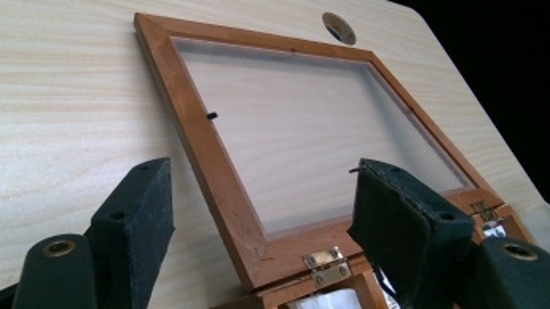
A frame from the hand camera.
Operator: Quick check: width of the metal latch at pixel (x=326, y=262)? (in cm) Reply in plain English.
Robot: The span of the metal latch at pixel (x=326, y=262) from edge to edge is 1.6 cm.
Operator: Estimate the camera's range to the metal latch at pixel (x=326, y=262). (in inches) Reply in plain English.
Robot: The camera sees the metal latch at pixel (x=326, y=262) at a depth of 6.5 in.
